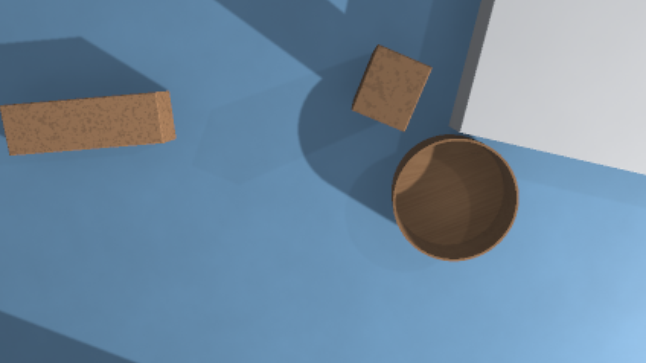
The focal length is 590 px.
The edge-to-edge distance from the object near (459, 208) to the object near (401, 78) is 3.0 centimetres.
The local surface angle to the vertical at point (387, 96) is 90 degrees.
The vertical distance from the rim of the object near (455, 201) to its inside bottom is 3.9 centimetres.
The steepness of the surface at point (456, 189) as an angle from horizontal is 0 degrees.
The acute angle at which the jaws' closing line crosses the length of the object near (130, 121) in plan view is 5 degrees.
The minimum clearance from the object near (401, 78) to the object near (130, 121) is 15.2 centimetres.
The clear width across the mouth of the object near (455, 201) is 9.5 centimetres.
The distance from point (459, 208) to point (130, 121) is 27.9 centimetres.
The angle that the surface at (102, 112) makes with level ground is 0 degrees.
